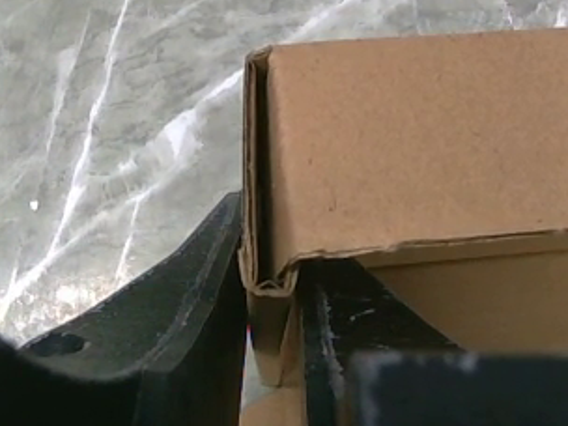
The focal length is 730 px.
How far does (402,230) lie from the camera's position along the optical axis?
0.09 meters

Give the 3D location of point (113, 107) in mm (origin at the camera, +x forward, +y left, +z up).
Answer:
(227, 53, 33)

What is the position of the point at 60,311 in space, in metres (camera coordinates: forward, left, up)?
(0.213, 0.063, -0.027)

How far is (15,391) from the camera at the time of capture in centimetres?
4.1

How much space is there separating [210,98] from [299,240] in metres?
0.15

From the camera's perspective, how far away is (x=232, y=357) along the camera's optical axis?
0.395ft

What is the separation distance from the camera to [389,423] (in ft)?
0.11

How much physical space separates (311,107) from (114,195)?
0.14 metres

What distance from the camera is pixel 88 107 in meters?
0.23

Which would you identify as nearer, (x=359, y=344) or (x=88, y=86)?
(x=359, y=344)

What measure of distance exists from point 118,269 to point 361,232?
0.14 meters

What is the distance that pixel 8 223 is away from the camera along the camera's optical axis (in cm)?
21.7

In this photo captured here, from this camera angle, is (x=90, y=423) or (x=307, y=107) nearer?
(x=90, y=423)

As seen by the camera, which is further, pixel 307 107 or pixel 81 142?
pixel 81 142

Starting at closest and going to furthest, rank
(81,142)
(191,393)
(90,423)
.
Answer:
(90,423), (191,393), (81,142)

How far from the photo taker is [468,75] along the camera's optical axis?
0.09 metres

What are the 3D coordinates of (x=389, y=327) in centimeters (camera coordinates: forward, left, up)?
(8.5, -1.2, -1.3)

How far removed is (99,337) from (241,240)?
4.1 centimetres

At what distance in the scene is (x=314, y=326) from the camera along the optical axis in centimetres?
8.6

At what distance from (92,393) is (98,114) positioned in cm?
19.2

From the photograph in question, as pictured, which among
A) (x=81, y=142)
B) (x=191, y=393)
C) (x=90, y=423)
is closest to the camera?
(x=90, y=423)

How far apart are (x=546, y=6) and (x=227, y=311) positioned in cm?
18.8

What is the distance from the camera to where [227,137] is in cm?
22.6
